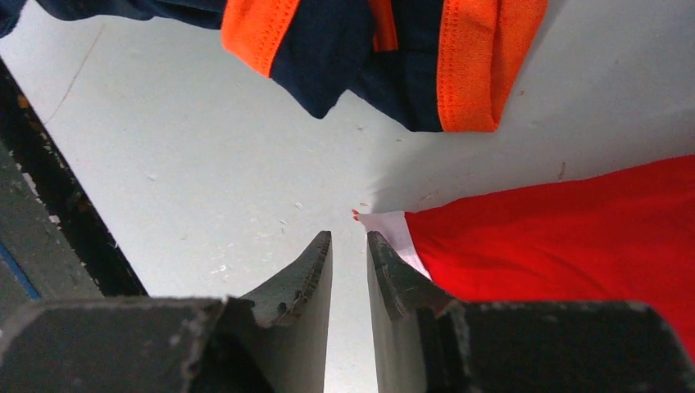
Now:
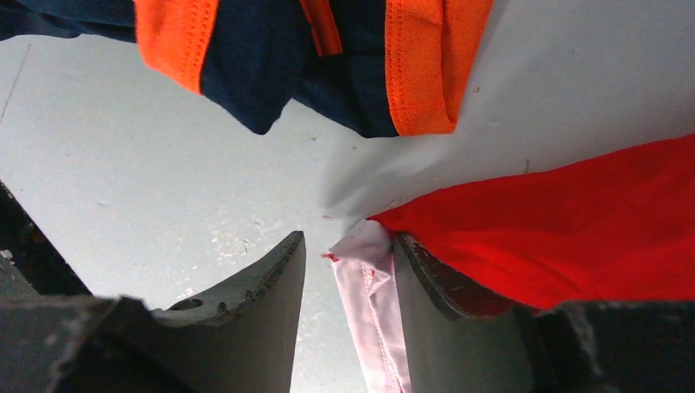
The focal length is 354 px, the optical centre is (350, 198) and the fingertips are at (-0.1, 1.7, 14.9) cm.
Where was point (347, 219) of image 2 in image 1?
[383, 207]
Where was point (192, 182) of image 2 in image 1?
[239, 162]
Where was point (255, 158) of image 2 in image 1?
[302, 143]
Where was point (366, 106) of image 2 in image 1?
[415, 101]
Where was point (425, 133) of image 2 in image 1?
[468, 130]
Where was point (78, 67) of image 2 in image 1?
[145, 48]
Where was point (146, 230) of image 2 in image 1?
[189, 206]
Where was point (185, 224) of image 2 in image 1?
[227, 203]
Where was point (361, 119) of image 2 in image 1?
[409, 113]
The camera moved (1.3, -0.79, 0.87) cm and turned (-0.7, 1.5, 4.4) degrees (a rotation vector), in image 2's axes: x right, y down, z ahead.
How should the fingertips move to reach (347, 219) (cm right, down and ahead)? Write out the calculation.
Same point in image 1: (383, 207)
Lens distortion: small
Corrected for the turn = (383, 207) rotated by (0.7, -1.5, -4.4) degrees = (374, 200)
Shift in x = 374 - 347 = 27 px
Pixels from centre = 374 - 350 = 24 px
Depth = (focal length × move right - pixels from centre × move ahead) / shift = (354 × 1.3 - 24 × 0.87) / 27 = (460.2 - 20.88) / 27 = 439.32 / 27 = 16.3 cm
Right of the camera = (x - centre x) × depth / focal length = (347 - 350) × 16.3 / 354 = -0.1 cm
Down from the camera = (y - centre y) × depth / focal length = (219 - 198) × 16.3 / 354 = 1.0 cm
Offset = (right, down, depth) - fingertips = (-0.1, 1.0, 16.3) - (-0.1, 1.7, 14.9) = (0.0, -0.7, 1.4) cm
Would closing now pinch that exact spot? maybe
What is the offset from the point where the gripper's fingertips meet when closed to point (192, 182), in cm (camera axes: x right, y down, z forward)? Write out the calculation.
Same point in image 1: (239, 162)
Lens distortion: small
Corrected for the turn = (239, 162) rotated by (0.7, -1.5, -4.4) degrees = (226, 166)
Shift in x = 226 - 192 = 34 px
Pixels from centre = 226 - 350 = -124 px
Depth = (focal length × move right - pixels from centre × move ahead) / shift = (354 × 1.3 - (-124) × 0.87) / 34 = (460.2 - (-107.88)) / 34 = 568.08 / 34 = 16.7 cm
Right of the camera = (x - centre x) × depth / focal length = (192 - 350) × 16.7 / 354 = -7.5 cm
Down from the camera = (y - centre y) × depth / focal length = (182 - 198) × 16.7 / 354 = -0.8 cm
Offset = (right, down, depth) - fingertips = (-7.5, -0.8, 16.7) - (-0.1, 1.7, 14.9) = (-7.4, -2.5, 1.8) cm
Would closing now pinch that exact spot? no
